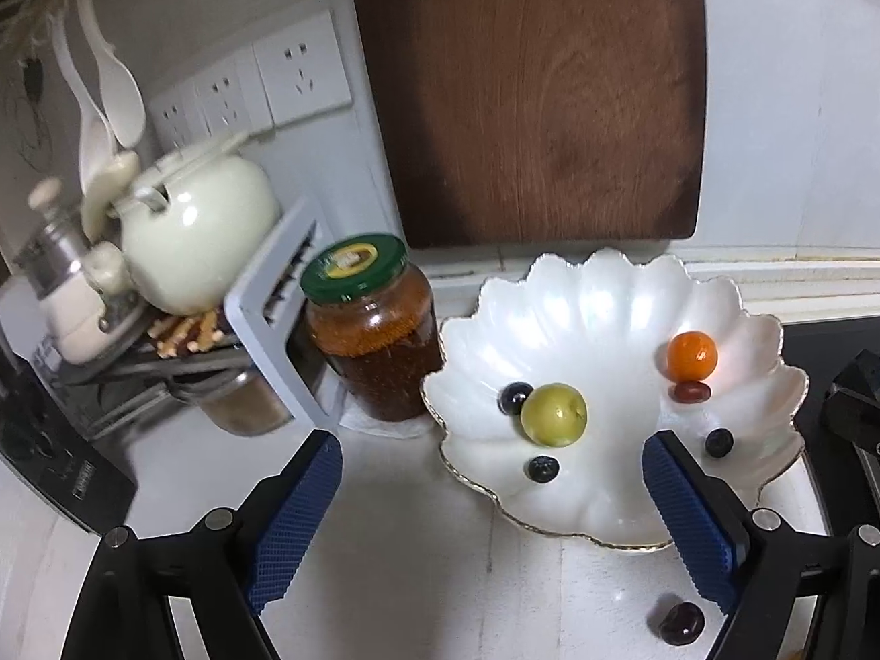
- If this shot were displayed unmirrored, unlike a selfie preview, is the cream teapot on the left or right of the green-lidded jar?
- Left.
- Which would a lidar pulse from the camera bounce back from sooner: the green fruit at (554, 413) or the dark cherry at (682, 623)?
- The dark cherry.
- Should the photographer's focus distance for the dark red oval fruit at (690, 393) be set nearer or farther compared with that for the dark cherry at (682, 623)?
- Farther.
- From which side should air be blown at the cream teapot to move it toward the photo's middle, left or right?
- Left.
- Cropping in from just one edge, from which edge, top or bottom, would the dark cherry at (682, 623) survive longer than the dark red oval fruit at (690, 393)?
- Top.
- If the image is cropped to the columns between its left edge and the dark cherry at (682, 623)'s center, is the green-lidded jar's center inside the crop?
- Yes.
